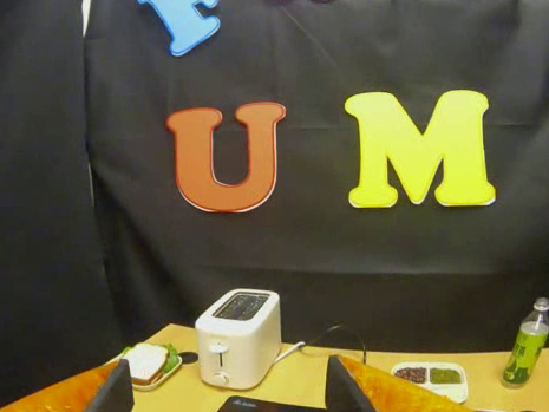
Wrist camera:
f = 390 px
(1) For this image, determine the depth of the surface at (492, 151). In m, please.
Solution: about 0.745 metres
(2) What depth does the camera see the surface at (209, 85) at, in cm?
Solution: about 89.2 centimetres
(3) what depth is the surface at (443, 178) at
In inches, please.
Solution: about 30.9 inches
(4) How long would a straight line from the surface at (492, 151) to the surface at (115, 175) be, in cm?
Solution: about 96.6 centimetres
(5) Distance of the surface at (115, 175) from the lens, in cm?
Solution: about 98.0 centimetres
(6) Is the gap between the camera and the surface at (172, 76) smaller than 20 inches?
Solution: no
